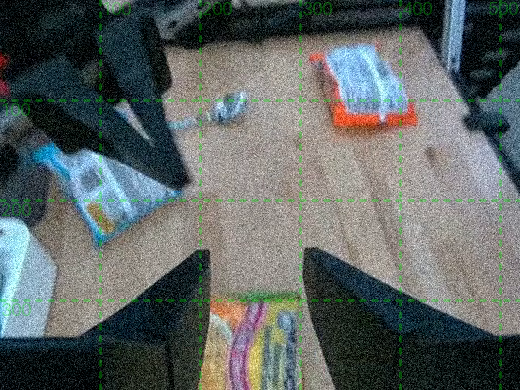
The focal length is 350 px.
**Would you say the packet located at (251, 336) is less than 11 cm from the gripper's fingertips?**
no

